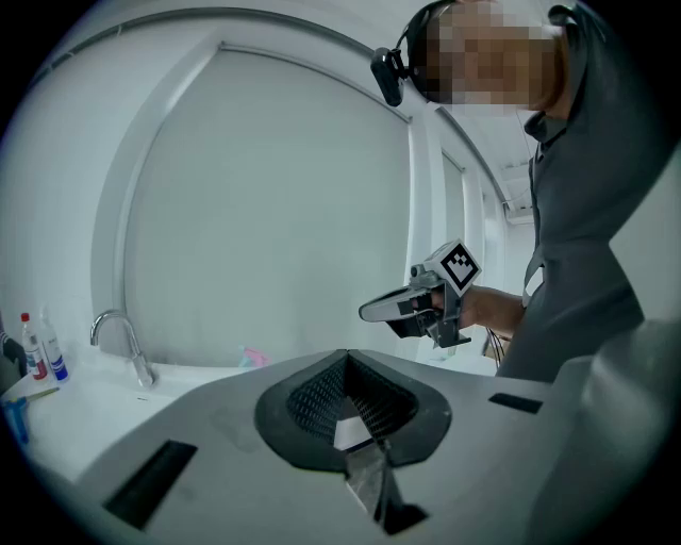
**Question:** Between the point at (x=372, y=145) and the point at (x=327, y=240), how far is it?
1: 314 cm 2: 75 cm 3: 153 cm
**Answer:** 2

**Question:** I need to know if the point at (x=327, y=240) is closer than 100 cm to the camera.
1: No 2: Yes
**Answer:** 2

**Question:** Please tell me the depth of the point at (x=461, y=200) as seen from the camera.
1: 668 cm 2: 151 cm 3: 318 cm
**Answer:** 2

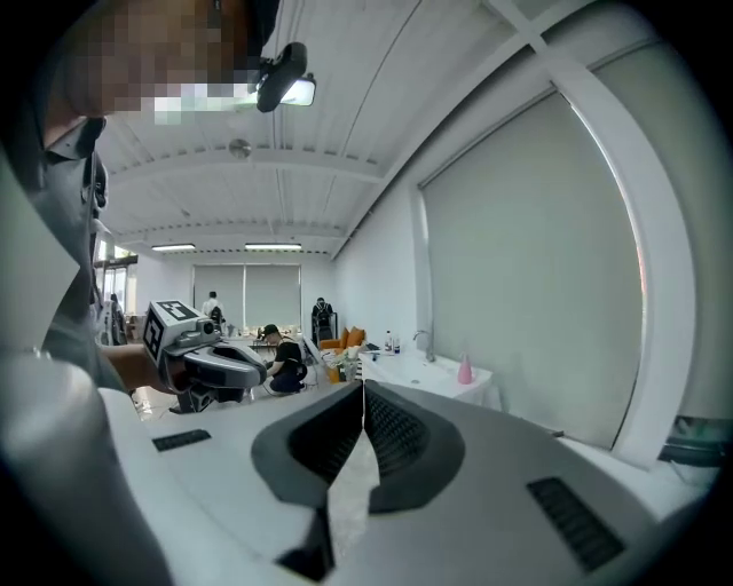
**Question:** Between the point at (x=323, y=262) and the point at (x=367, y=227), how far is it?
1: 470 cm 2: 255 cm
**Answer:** 2

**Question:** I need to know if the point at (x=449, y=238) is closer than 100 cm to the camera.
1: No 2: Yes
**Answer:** 1

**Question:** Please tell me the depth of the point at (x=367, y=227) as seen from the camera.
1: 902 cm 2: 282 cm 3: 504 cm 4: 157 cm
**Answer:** 2

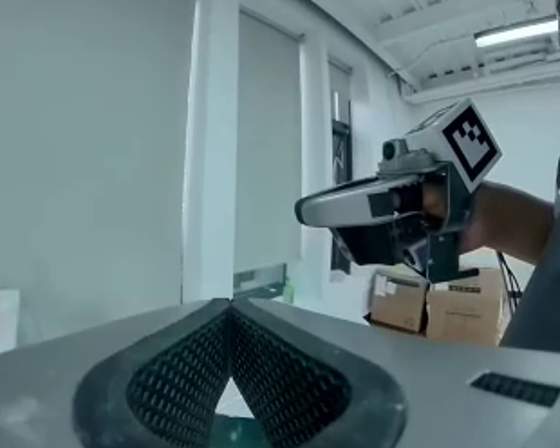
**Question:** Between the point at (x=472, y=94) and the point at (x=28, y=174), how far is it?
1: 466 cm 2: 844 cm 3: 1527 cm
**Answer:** 1

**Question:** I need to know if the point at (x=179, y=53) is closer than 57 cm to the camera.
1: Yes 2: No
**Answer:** 2

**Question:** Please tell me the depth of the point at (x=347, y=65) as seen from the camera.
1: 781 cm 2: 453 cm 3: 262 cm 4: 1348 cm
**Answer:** 3

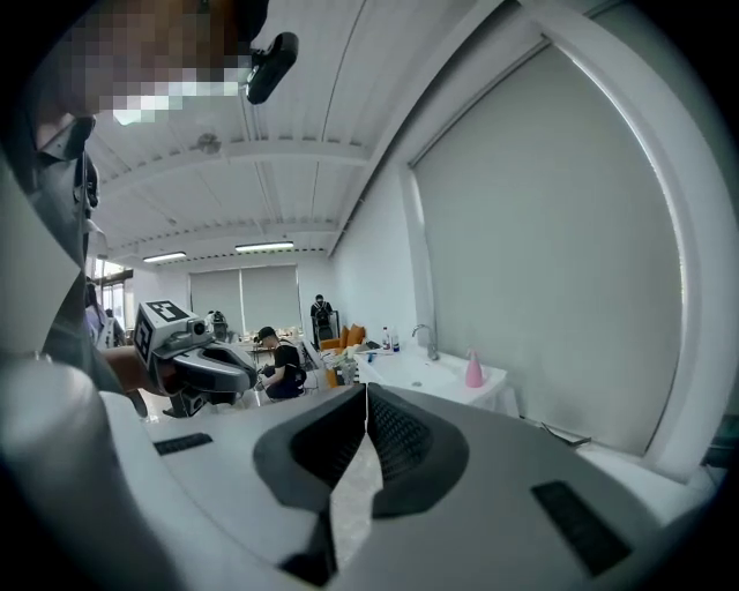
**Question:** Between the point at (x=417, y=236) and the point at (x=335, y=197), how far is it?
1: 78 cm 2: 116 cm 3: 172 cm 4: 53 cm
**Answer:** 3

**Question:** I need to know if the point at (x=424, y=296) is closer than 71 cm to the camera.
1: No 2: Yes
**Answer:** 1

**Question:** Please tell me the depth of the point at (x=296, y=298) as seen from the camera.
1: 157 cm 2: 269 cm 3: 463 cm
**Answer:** 3

